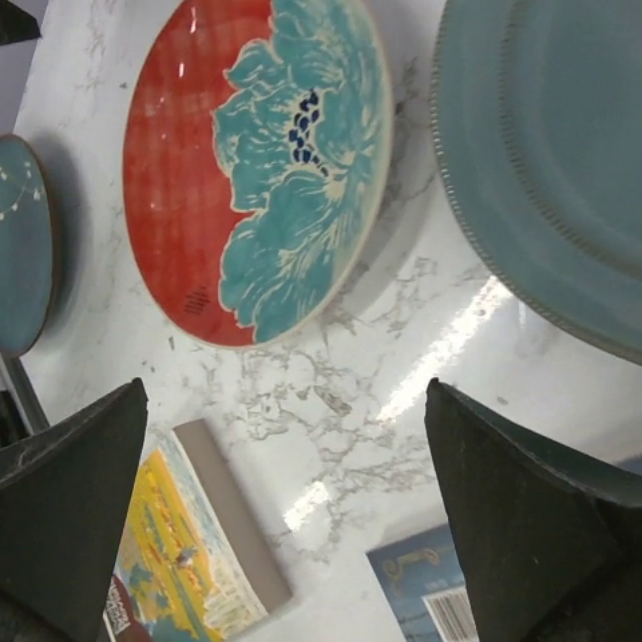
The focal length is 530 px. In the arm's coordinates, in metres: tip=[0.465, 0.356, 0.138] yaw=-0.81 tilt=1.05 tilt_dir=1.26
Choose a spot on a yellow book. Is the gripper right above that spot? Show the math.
Yellow book: at (187, 563)
Spot straight below the gripper: (453, 365)
Gap right in the picture ~ -0.178 m
Gap up in the picture ~ -0.139 m
Picture right, in the arm's axes = (cos(yaw), sin(yaw)) = (cos(-0.81), sin(-0.81)) = (0.689, -0.724)
Picture up, in the arm's axes = (-sin(yaw), cos(yaw)) = (0.724, 0.689)
Move = gap right * picture right + gap up * picture up = -0.178 * (0.689, -0.724) + (-0.139) * (0.724, 0.689) = (-0.223, 0.033) m
New position = tip + move = (0.465, 0.356) + (-0.223, 0.033) = (0.242, 0.389) m
Distance to move = sqrt((-0.223)**2 + 0.033**2) = 0.225 m
Lined up (within 0.02 m)? 0.225 >= 0.02, so no
